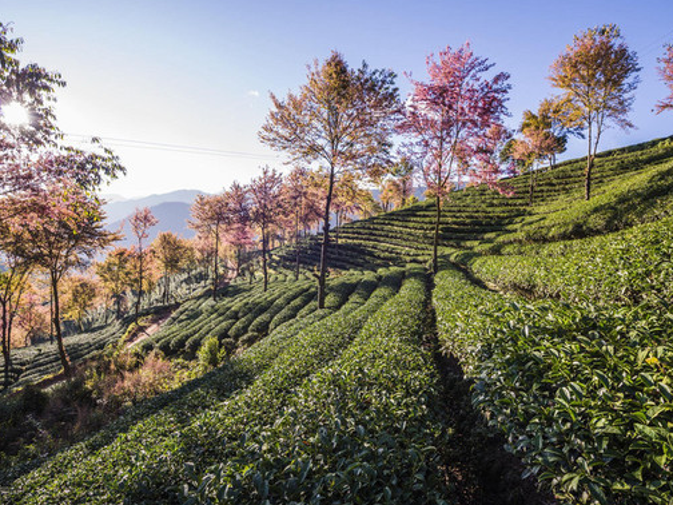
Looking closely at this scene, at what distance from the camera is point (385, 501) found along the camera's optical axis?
2.31 metres

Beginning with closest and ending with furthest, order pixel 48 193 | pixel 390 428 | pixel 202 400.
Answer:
pixel 390 428
pixel 202 400
pixel 48 193

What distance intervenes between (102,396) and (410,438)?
15491 mm

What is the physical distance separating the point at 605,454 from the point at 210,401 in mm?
7290

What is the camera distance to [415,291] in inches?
561

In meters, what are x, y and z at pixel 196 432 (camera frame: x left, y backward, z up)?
(2.19, -4.47, -2.83)

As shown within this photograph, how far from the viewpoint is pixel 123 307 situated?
71882 millimetres

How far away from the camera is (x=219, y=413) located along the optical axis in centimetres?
493

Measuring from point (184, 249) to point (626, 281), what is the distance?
5213cm

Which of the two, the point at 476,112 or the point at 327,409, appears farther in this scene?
the point at 476,112

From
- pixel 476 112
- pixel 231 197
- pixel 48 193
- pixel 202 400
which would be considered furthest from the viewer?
pixel 231 197

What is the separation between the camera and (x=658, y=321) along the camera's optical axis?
3.61 m

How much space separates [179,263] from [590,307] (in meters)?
46.2

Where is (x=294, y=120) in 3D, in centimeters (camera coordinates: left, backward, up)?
(238, -1589, 754)

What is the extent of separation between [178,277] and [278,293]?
6533cm

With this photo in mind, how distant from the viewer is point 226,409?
5155 millimetres

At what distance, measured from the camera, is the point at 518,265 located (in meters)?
12.2

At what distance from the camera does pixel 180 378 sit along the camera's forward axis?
44.0 feet

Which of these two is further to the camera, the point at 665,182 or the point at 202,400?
the point at 665,182

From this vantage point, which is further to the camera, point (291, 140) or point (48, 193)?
point (291, 140)

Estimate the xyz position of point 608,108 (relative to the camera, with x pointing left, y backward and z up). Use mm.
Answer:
(-20693, -20546, 10945)

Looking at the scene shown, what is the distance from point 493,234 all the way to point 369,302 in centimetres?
2292

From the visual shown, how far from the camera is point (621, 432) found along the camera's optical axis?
7.21 ft
